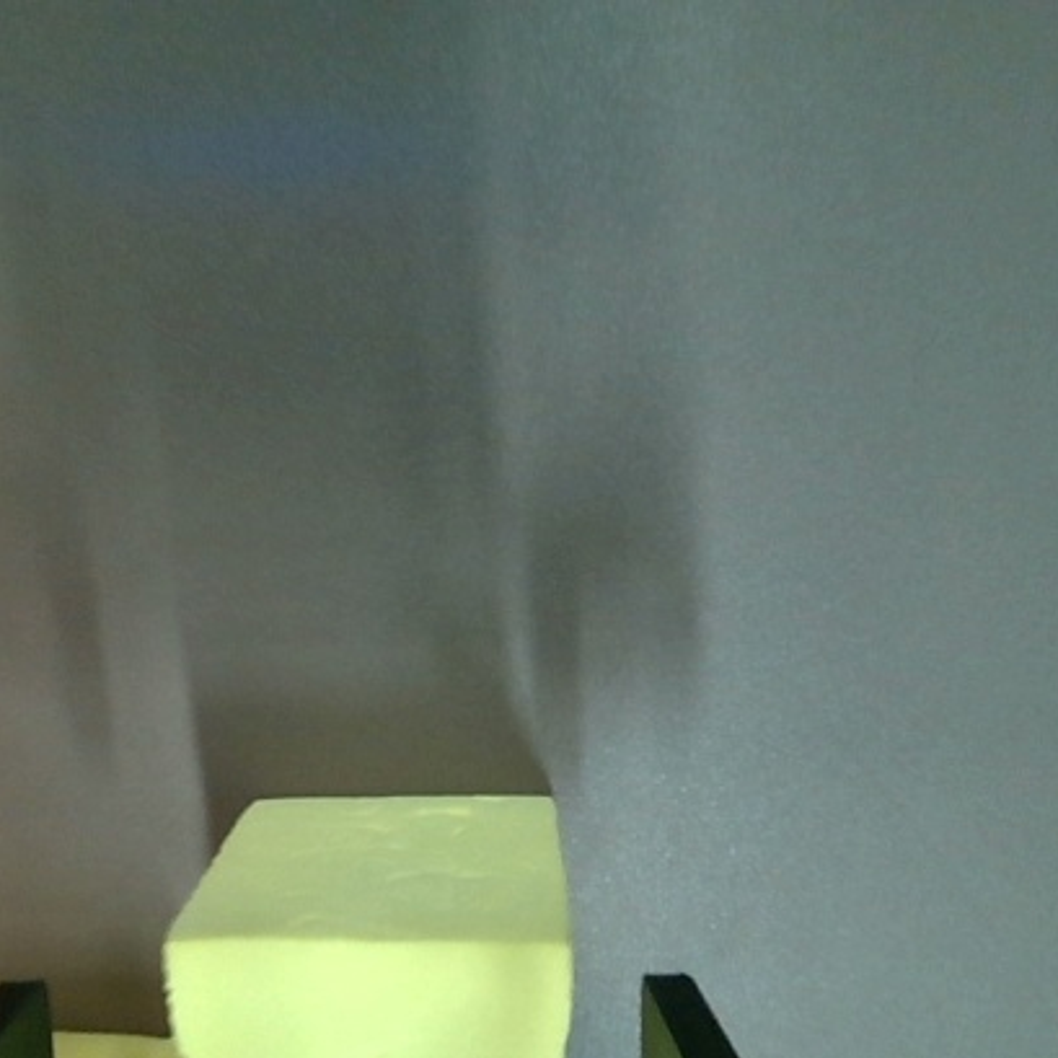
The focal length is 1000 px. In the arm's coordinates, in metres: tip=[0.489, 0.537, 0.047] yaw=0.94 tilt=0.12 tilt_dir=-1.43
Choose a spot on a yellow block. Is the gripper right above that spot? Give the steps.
Yellow block: pixel (371, 994)
Where the gripper would land: (349, 989)
Offset right in the picture ≈ 0.006 m
Offset up in the picture ≈ 0.012 m
Picture right, in the arm's axes = (cos(yaw), sin(yaw)) = (cos(0.94), sin(0.94)) = (0.590, 0.808)
Picture up, in the arm's axes = (-sin(yaw), cos(yaw)) = (-0.808, 0.590)
Move = offset right × picture right + offset up × picture up = 0.006 × (0.590, 0.808) + 0.012 × (-0.808, 0.590) = (-0.006, 0.012) m
New position = tip + move = (0.489, 0.537) + (-0.006, 0.012) = (0.483, 0.549) m
Distance to move = √((-0.006)² + 0.012²) = 0.013 m
Lined up (within 0.02 m)? 0.013 < 0.02, so yes
